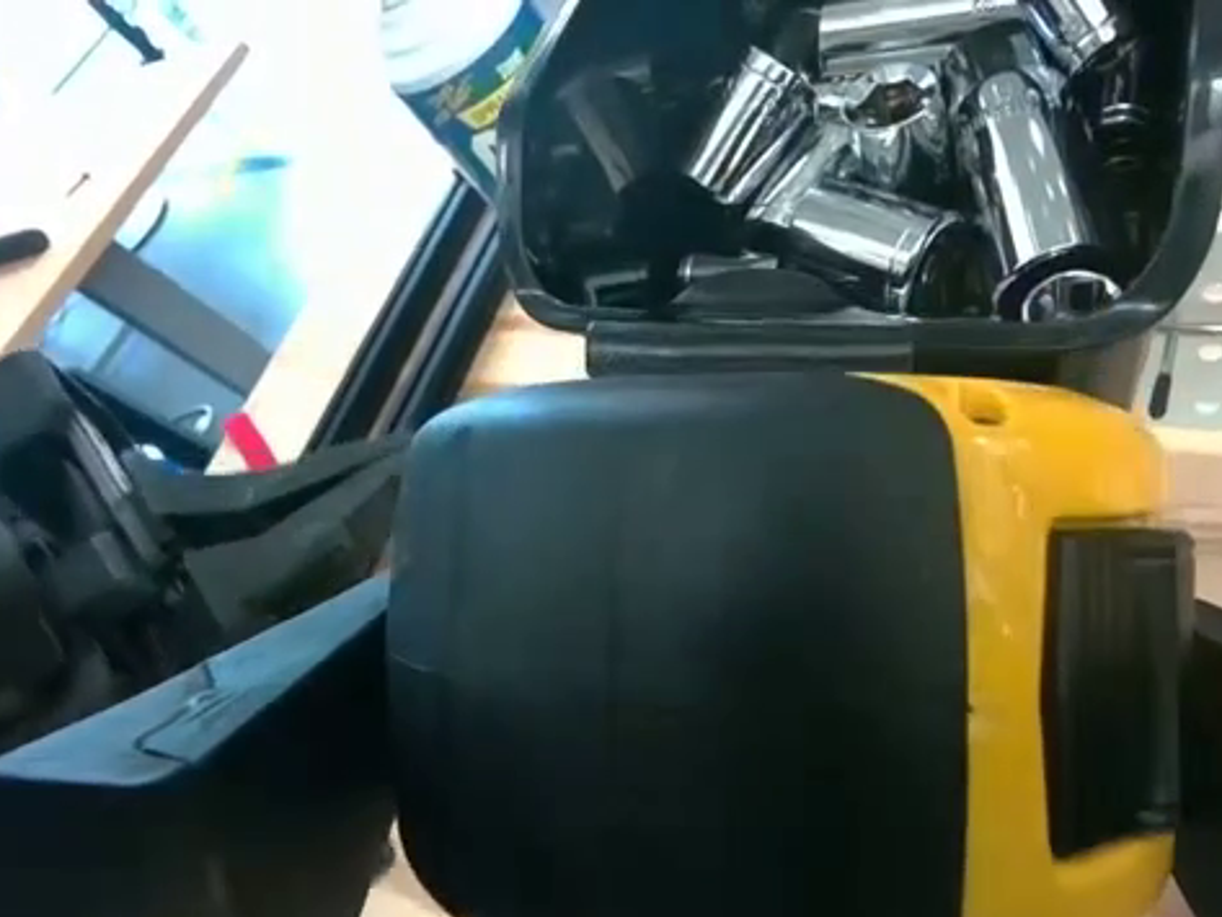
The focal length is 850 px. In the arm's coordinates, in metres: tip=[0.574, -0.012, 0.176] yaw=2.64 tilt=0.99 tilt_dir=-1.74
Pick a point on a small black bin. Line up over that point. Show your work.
Small black bin: at (592, 210)
Spot straight below the gripper: (797, 604)
Gap right in the image ~ -0.027 m
Gap up in the image ~ 0.071 m
Image right, in the arm's axes = (cos(yaw), sin(yaw)) = (cos(2.64), sin(2.64)) = (-0.877, 0.481)
Image up, in the arm's axes = (-sin(yaw), cos(yaw)) = (-0.481, -0.877)
Move = gap right * image right + gap up * image up = -0.027 * (-0.877, 0.481) + 0.071 * (-0.481, -0.877) = (-0.010, -0.075) m
New position = tip + move = (0.574, -0.012) + (-0.010, -0.075) = (0.564, -0.087) m
Distance to move = sqrt((-0.010)**2 + (-0.075)**2) = 0.076 m
Already lined up (within 0.02 m)? 0.076 >= 0.02, so no
